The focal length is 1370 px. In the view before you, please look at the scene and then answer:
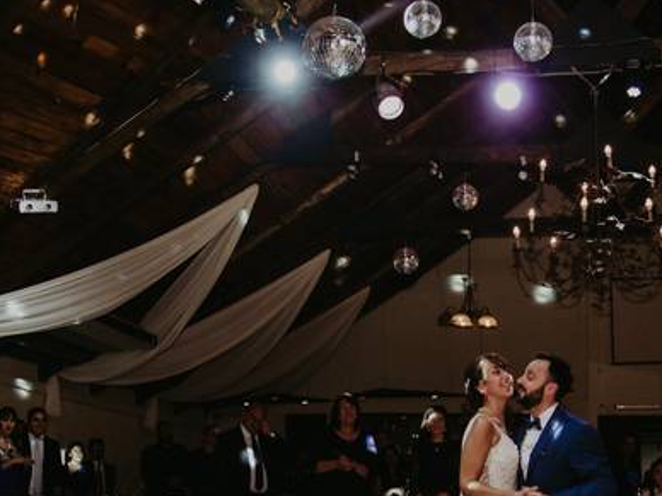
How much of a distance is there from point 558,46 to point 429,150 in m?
3.12

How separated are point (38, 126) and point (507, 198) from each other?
924 centimetres

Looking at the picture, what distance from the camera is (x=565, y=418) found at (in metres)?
5.19

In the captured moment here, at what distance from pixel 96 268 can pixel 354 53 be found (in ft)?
16.0

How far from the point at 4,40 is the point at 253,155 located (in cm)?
403

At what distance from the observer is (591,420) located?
1786cm

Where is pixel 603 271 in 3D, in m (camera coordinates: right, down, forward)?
(2.35, 0.21, 11.81)

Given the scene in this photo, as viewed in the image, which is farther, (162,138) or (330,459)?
(162,138)

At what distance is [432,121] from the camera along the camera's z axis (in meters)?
16.0

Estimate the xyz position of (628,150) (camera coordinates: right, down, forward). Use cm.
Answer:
(260, -85, 1194)

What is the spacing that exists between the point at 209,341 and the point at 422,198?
4875 millimetres

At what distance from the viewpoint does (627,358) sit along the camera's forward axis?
59.2ft

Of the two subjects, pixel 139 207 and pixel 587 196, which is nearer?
pixel 587 196

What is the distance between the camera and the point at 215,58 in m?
10.7

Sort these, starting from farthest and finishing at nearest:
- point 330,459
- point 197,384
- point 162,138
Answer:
point 197,384 > point 162,138 > point 330,459

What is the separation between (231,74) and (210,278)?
1.96 meters

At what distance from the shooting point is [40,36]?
9.59 meters

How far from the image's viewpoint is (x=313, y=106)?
13015 mm

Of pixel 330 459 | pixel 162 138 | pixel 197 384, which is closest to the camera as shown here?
pixel 330 459

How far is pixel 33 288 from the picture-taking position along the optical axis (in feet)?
35.3

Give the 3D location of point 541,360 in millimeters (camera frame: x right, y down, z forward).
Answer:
(826, 442, 5347)

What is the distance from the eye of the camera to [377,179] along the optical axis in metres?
16.0
